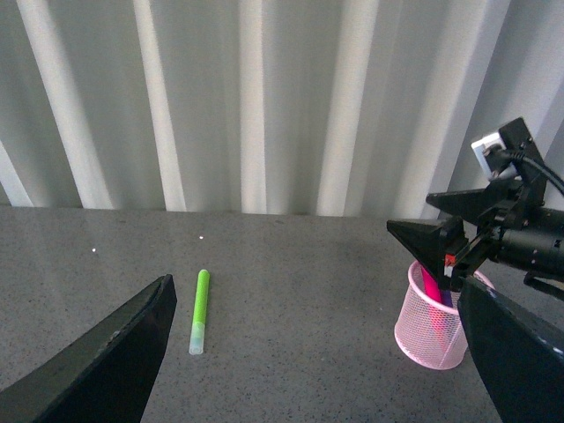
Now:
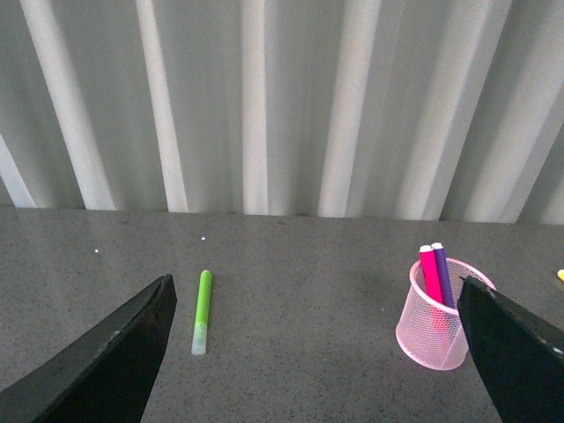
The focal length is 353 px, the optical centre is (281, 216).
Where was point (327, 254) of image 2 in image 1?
[325, 253]
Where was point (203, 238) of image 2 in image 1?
[200, 237]
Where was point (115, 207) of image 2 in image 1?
[112, 206]
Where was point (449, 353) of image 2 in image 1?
[448, 353]
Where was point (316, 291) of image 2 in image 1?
[315, 290]
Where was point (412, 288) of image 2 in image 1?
[411, 287]
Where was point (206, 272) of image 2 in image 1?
[204, 271]
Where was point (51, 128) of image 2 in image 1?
[48, 126]
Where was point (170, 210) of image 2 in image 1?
[168, 209]
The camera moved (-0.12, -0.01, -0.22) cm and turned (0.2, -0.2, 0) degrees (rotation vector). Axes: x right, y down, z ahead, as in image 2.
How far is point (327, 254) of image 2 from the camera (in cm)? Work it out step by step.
Match in image 1: (325, 253)
Lens distortion: small
Corrected for the turn = (325, 253) rotated by (-0.2, 0.2, 0) degrees = (326, 254)
Shift in x = 326 - 327 = -1 px, too small to triangulate
Depth by eye ≈ 57.7 cm
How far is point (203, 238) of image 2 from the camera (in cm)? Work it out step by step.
Match in image 1: (200, 237)
Lens distortion: small
Corrected for the turn = (200, 237) rotated by (-0.2, 0.2, 0) degrees = (201, 238)
Shift in x = 201 - 203 = -2 px, too small to triangulate
Depth by eye ≈ 60.1 cm
